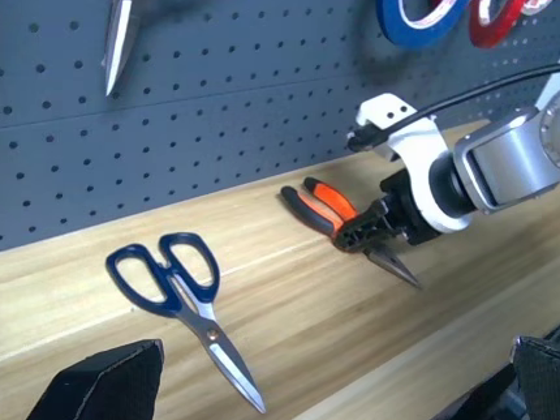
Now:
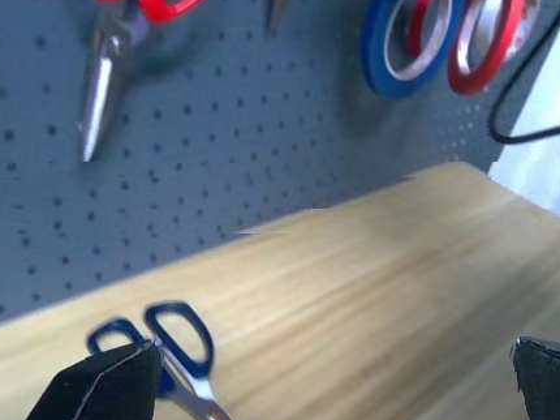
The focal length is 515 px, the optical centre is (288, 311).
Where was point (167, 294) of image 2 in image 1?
[182, 226]
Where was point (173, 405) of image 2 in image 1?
[178, 322]
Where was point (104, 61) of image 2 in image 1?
[124, 1]
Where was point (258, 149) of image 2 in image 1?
[274, 93]
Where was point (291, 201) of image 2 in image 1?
[306, 147]
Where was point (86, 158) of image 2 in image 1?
[108, 94]
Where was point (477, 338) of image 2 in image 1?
[472, 286]
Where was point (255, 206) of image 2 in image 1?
[271, 149]
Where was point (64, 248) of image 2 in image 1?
[89, 178]
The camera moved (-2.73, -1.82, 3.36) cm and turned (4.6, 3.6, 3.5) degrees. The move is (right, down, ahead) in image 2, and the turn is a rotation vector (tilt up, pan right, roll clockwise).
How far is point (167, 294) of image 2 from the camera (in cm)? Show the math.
In image 1: (182, 226)
Lens distortion: small
With the camera's turn undone = (182, 226) rotated by (-4.6, -3.6, -3.5) degrees = (145, 275)
Disparity in x = 145 - 167 = -22 px
Pixels from centre = 145 - 288 = -143 px
Depth = (focal length * move right - pixels from centre * move ahead) / disparity = (515 * (-2.73) - (-143) * 3.36) / (-22) = (-1405.95 - (-480.48)) / (-22) = -925.47 / (-22) = 42.1 cm
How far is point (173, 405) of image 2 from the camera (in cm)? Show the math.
In image 1: (178, 322)
Lens distortion: small
With the camera's turn undone = (178, 322) rotated by (-4.6, -3.6, -3.5) degrees = (145, 372)
Disparity in y = 372 - 405 = -33 px
Pixels from centre = 372 - 311 = 61 px
Depth = (focal length * move down - pixels from centre * move ahead) / disparity = (515 * (-1.82) - 61 * 3.36) / (-33) = (-937.3 - 204.96) / (-33) = -1142.26 / (-33) = 34.6 cm
